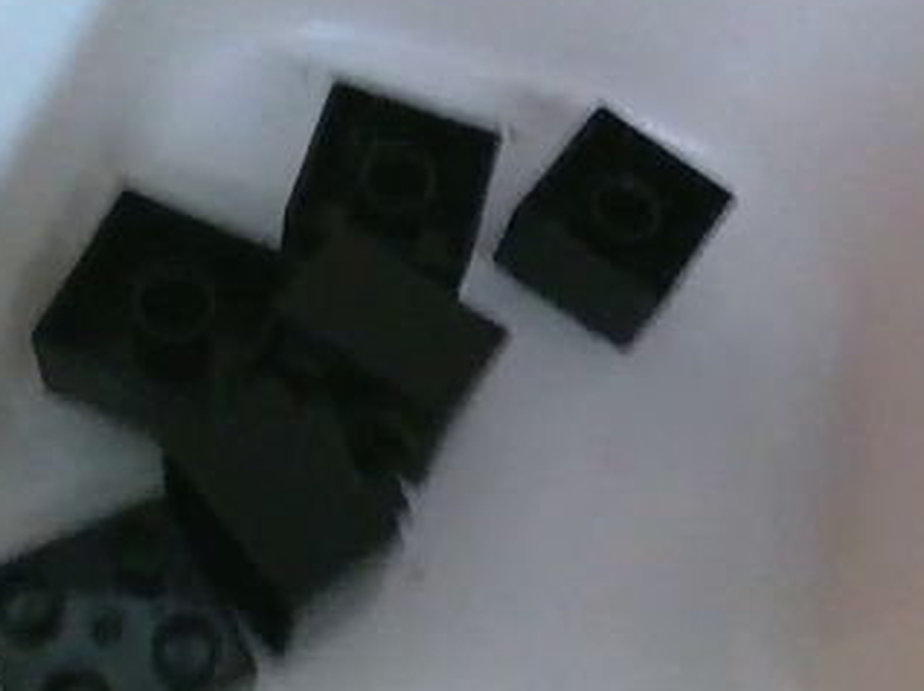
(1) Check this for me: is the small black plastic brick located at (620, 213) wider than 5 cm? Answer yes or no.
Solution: No
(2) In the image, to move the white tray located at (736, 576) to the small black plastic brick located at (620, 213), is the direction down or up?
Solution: Up
